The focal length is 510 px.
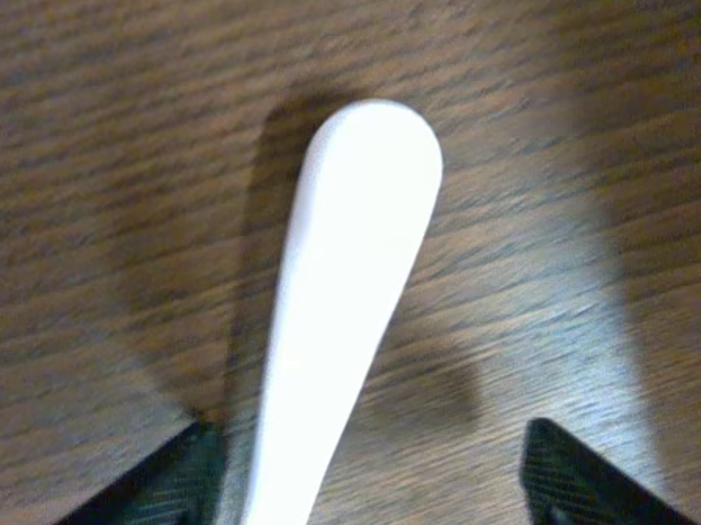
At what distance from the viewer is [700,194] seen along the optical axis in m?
0.10

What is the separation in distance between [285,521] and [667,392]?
0.280 feet

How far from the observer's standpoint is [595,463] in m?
0.07

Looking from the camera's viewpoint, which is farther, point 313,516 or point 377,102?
point 313,516

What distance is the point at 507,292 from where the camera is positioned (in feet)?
0.32

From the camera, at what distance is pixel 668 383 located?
0.11 meters

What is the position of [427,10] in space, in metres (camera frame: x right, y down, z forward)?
(0.013, -0.041, 0.083)

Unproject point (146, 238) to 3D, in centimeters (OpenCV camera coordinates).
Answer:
(-3.5, -0.4, 8.9)

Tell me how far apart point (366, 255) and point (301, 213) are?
0.01 metres

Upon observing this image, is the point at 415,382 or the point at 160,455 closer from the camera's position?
the point at 160,455

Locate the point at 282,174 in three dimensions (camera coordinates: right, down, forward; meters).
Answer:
(-0.012, -0.015, 0.088)

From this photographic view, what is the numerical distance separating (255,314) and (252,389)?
15mm

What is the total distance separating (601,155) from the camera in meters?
0.09

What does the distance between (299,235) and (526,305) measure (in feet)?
0.15

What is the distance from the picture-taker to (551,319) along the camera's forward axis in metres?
0.10

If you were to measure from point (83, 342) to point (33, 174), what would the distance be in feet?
0.10

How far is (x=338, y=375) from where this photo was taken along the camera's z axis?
9.0cm

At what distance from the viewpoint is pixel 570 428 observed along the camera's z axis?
107mm

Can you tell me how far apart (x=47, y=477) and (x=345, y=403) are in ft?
0.20

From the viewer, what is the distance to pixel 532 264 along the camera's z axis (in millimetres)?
96

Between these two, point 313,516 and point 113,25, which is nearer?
point 113,25
